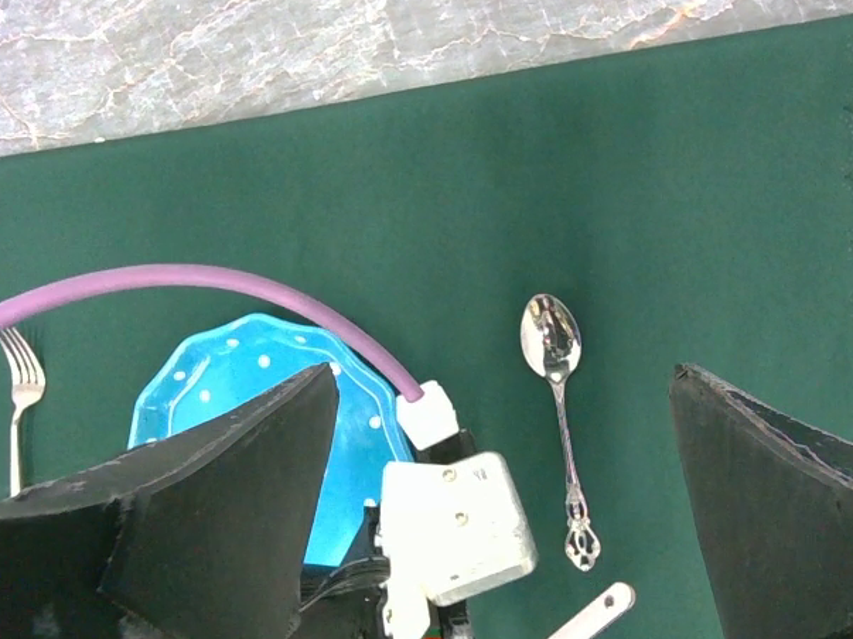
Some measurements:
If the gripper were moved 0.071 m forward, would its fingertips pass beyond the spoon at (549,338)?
no
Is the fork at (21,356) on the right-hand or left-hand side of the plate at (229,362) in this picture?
left
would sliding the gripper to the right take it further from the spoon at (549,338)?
no
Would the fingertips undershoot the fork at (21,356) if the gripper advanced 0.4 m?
no
